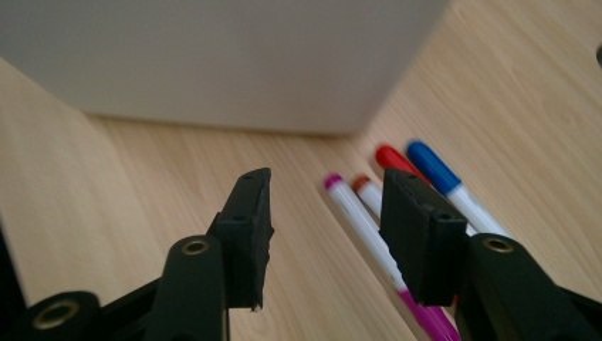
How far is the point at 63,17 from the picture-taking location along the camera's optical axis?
132mm

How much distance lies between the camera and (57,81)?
0.186 m

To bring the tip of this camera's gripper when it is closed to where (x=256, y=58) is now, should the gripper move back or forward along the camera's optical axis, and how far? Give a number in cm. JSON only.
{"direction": "forward", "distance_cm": 3.8}

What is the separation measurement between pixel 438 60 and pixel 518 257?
0.844 feet

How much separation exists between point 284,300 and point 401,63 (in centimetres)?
16.0

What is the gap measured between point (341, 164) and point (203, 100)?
11.0 cm

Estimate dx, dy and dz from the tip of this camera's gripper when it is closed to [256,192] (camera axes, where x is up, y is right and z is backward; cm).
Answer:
(0.0, -2.1, 2.6)

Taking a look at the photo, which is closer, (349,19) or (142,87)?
(349,19)

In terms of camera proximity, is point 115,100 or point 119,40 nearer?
point 119,40

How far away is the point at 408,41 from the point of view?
136mm

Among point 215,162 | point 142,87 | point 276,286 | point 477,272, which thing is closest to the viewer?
point 477,272

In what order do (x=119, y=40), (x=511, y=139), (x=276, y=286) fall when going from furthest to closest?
(x=511, y=139), (x=276, y=286), (x=119, y=40)

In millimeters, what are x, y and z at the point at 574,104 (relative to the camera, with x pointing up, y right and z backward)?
(59, 243, -272)

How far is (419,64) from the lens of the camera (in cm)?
27.4

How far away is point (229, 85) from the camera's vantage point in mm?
174

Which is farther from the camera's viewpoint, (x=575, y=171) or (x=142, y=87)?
(x=575, y=171)

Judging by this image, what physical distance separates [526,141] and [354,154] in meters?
0.148

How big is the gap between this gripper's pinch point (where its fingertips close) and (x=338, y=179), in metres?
0.118

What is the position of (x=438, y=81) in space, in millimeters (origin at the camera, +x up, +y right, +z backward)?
(78, 121, -269)

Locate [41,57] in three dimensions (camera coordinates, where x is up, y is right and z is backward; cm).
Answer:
(6.0, -13.7, -16.2)

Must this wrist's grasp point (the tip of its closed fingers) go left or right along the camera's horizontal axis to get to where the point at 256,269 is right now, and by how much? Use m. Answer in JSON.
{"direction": "left", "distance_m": 0.019}

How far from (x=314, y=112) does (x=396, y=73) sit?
0.192 feet

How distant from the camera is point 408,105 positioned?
259 millimetres

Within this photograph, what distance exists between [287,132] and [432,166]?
0.366 feet

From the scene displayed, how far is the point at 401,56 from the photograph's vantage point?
146 mm

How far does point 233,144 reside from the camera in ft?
0.778

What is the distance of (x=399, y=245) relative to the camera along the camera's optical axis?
87 mm
